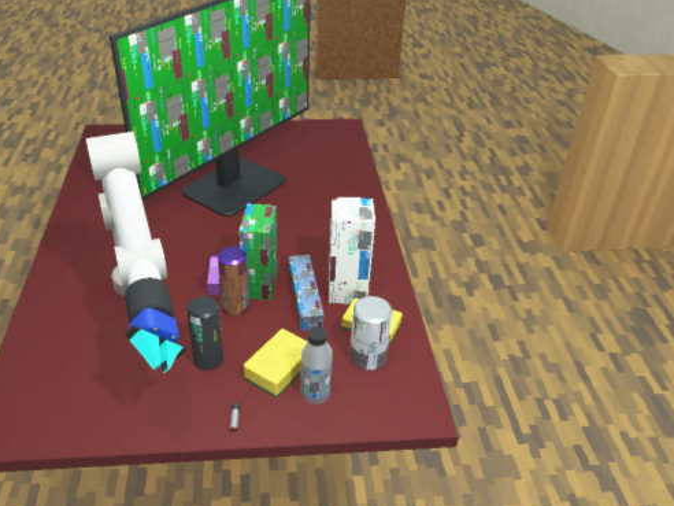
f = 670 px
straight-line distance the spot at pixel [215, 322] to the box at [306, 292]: 0.8 feet
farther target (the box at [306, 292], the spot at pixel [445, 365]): the spot at pixel [445, 365]
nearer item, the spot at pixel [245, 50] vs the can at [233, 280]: the can at [233, 280]
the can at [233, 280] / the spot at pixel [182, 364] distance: 0.6 feet
